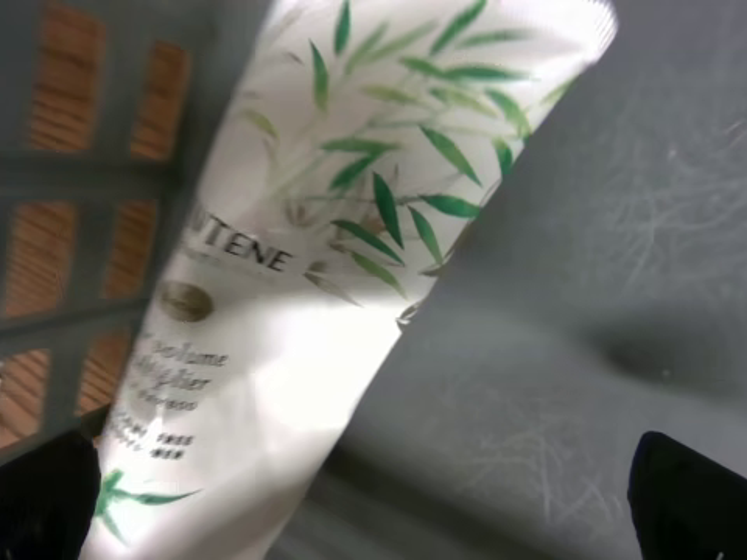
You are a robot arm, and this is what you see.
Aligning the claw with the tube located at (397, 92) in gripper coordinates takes 8 mm right and 63 mm up.
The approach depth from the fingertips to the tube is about 27 mm.
